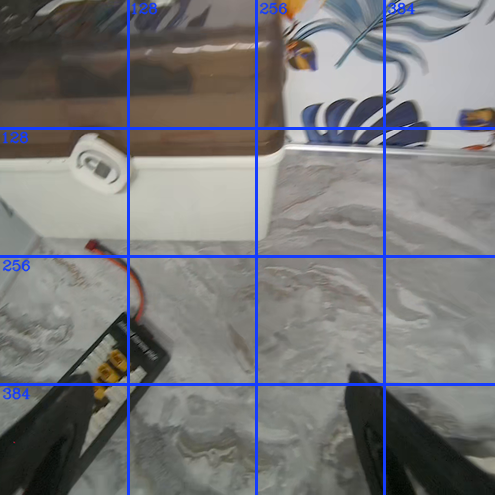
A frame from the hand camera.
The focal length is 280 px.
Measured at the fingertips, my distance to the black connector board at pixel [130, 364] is 198 millimeters.
